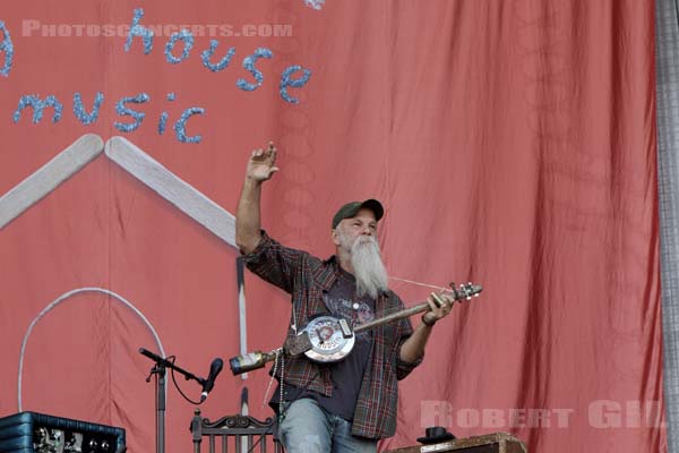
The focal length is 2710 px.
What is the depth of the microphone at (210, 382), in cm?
879.7
